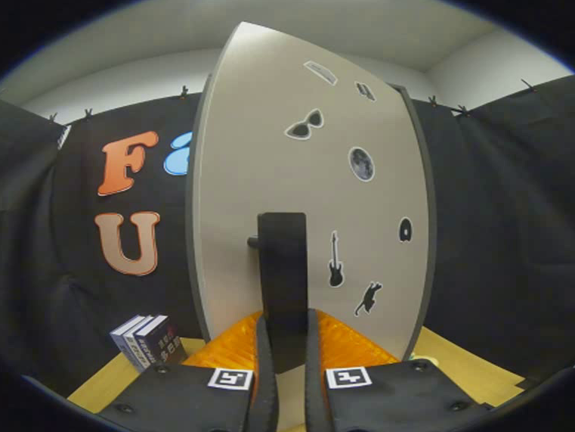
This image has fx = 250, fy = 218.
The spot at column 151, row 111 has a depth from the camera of 1050 mm.
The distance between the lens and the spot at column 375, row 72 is 1814 mm.
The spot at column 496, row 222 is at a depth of 875 mm.
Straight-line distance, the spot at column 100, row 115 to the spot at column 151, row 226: 904 mm.
